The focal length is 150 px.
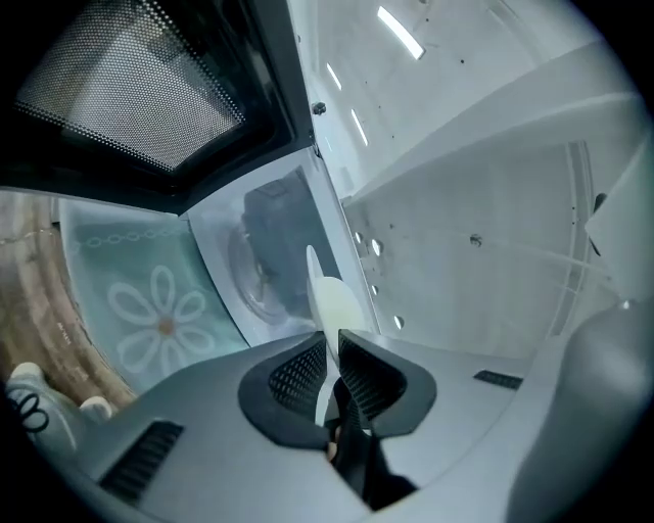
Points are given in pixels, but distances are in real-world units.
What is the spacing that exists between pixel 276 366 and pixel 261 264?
1.092 feet

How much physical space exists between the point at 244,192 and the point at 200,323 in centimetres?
21.6

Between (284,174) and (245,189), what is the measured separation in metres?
0.064

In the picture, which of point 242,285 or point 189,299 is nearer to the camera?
point 189,299

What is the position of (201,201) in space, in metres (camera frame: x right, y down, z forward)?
(-0.202, -0.093, 0.199)

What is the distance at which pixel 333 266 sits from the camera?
238 millimetres

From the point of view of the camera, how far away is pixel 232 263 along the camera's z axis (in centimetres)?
24.7

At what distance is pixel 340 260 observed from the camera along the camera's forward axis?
0.226 m

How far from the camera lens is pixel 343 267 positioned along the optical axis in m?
0.228

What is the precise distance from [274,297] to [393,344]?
1.100 ft

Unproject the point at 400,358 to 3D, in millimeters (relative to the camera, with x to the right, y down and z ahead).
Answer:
(36, 49, 65)

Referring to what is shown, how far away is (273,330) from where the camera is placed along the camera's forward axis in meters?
0.298

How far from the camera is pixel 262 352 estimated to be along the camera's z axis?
0.238 feet

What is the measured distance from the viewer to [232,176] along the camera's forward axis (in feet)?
0.577

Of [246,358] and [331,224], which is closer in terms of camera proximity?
[246,358]

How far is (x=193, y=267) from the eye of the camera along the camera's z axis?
215 mm

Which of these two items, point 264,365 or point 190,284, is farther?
point 190,284
